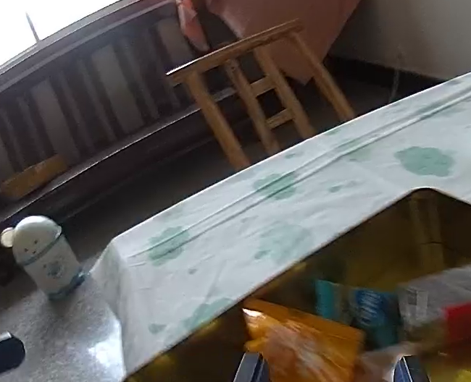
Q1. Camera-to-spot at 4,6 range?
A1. ~2.40 m

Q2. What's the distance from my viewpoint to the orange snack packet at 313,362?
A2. ~0.20 m

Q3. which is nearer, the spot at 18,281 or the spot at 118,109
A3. the spot at 18,281

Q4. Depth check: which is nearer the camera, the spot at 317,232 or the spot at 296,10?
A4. the spot at 317,232

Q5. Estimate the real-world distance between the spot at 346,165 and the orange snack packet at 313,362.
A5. ~0.28 m

